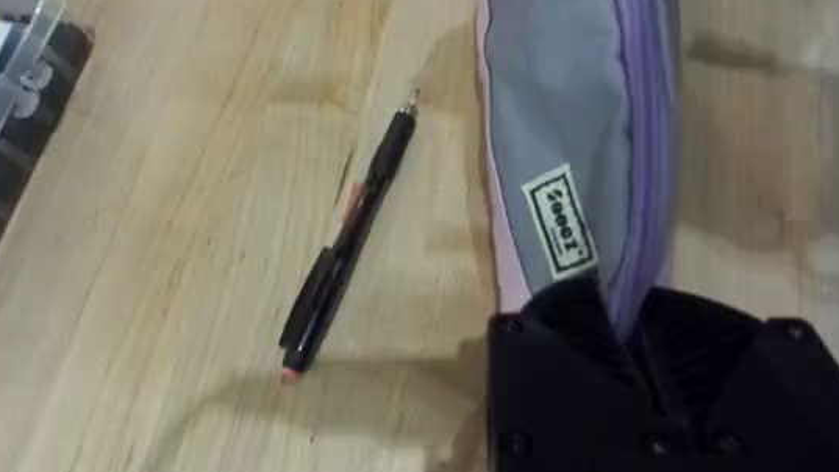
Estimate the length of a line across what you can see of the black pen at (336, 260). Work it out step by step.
True span ≈ 15.0 cm
Edge pixels: (281, 379), (416, 90)
Apparent span = √((416 - 281)² + (379 - 90)²) = 319 px
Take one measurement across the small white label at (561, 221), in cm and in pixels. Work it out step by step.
True span ≈ 1.7 cm
Edge pixels: (538, 230), (581, 215)
Apparent span = √((581 - 538)² + (230 - 215)²) = 46 px
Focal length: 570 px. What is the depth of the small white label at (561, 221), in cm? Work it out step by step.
Depth = focal length · true span / apparent span = 570 · 1.7 / 46 = 21.1 cm
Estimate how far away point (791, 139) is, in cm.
29.0
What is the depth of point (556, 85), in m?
0.205
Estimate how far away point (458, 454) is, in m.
0.232
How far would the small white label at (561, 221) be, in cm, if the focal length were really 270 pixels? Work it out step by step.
Depth = focal length · true span / apparent span = 270 · 1.7 / 46 = 10.0 cm
